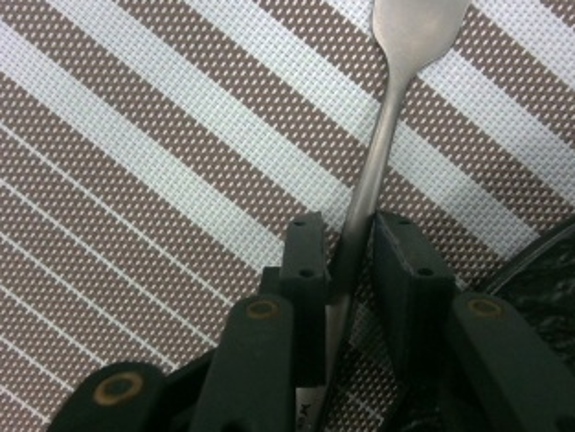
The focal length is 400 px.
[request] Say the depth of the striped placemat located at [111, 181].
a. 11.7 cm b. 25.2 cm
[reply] a
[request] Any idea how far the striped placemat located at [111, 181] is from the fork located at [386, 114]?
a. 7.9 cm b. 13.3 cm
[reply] a
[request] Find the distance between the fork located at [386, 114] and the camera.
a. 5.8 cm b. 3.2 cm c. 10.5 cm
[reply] c
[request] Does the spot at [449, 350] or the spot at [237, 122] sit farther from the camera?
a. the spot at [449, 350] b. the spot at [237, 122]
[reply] b
